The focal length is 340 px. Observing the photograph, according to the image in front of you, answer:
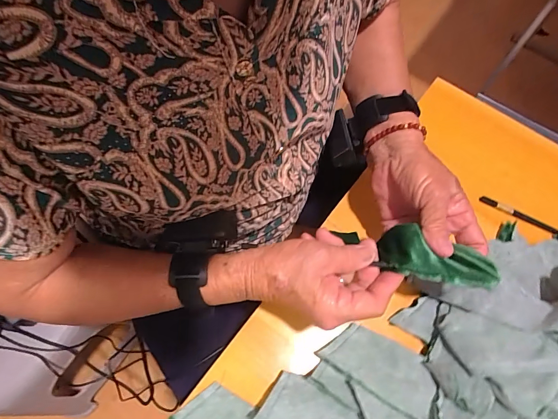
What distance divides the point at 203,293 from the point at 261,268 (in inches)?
2.24

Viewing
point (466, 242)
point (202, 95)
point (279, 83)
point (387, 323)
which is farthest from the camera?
point (387, 323)

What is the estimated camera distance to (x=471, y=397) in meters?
0.320

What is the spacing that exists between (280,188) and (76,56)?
0.225 metres

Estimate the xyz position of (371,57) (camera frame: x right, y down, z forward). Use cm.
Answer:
(10.4, -17.0, 38.4)

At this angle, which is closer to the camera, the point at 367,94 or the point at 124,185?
the point at 124,185

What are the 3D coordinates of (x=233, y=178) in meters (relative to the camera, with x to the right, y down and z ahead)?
(-0.041, -0.028, 0.311)

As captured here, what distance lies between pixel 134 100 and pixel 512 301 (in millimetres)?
404

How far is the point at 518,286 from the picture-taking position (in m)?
0.379

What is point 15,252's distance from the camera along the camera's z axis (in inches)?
10.01

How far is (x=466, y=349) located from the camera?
0.334 meters

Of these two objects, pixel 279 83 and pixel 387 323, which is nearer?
pixel 279 83

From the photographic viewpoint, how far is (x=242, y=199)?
344 millimetres

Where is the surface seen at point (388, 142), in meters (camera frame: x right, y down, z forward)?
(0.113, -0.069, 0.354)

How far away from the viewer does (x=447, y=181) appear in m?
0.315

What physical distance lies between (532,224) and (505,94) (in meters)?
1.475

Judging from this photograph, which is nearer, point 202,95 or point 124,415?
point 202,95

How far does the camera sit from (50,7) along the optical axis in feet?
0.538

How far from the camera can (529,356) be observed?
31.9 centimetres

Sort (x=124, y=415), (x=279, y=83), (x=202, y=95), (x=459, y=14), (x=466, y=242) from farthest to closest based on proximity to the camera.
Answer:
1. (x=459, y=14)
2. (x=124, y=415)
3. (x=466, y=242)
4. (x=279, y=83)
5. (x=202, y=95)

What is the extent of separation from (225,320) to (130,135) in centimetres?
29.2

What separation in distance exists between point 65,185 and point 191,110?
4.35 inches

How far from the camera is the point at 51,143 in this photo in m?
0.197
